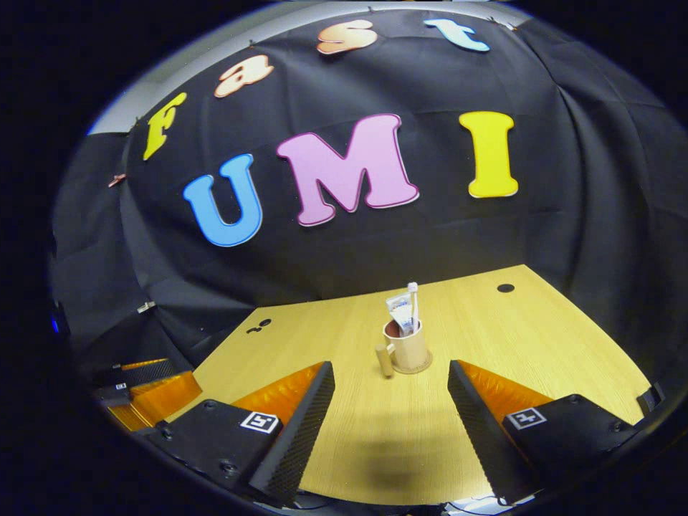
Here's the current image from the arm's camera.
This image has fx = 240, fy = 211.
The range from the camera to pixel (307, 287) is 83.1 centimeters.
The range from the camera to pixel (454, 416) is 24.7 centimeters.
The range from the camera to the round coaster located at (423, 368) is 39.0 centimeters.
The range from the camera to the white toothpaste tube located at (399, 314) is 41.7 centimeters.
